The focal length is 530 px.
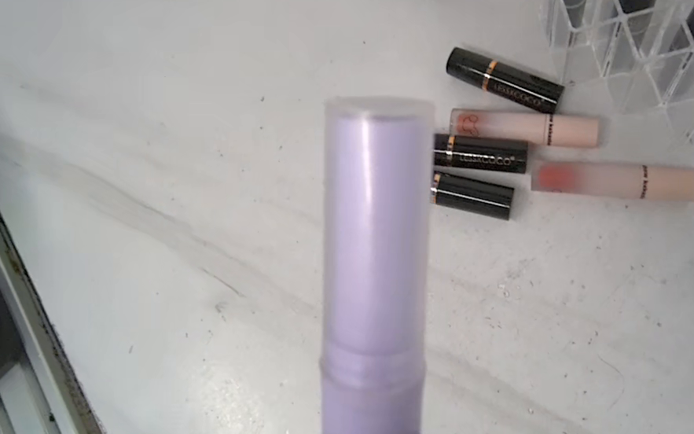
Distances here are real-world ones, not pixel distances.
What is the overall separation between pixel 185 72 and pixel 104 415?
0.817 ft

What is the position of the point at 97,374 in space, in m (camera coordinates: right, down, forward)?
(-0.176, 0.102, 0.392)

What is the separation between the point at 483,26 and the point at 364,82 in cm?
9.6

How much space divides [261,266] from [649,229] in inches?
9.85

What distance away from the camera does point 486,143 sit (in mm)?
333

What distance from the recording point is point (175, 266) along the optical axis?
396 mm

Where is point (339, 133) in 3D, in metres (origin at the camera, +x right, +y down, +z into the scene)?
(-0.001, -0.012, 0.076)

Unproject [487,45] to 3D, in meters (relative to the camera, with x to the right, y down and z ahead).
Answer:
(0.102, -0.117, 0.370)

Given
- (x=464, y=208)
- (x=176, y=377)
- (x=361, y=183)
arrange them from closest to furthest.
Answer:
(x=361, y=183) → (x=464, y=208) → (x=176, y=377)

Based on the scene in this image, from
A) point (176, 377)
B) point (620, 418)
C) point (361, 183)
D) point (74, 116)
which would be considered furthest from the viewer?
point (74, 116)

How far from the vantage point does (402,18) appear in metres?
0.397

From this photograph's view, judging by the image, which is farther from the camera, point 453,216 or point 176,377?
point 176,377

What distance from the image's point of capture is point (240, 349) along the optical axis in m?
0.365

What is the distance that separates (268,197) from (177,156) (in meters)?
0.090

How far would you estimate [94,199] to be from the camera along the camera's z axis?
434 millimetres

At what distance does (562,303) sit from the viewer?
31.2 cm

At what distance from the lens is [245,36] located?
1.427 feet

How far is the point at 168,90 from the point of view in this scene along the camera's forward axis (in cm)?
44.3

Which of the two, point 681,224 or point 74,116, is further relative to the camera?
point 74,116

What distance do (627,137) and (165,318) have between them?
0.332 metres

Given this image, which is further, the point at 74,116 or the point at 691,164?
the point at 74,116

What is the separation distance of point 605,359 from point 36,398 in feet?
1.277

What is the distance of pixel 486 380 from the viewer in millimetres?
314
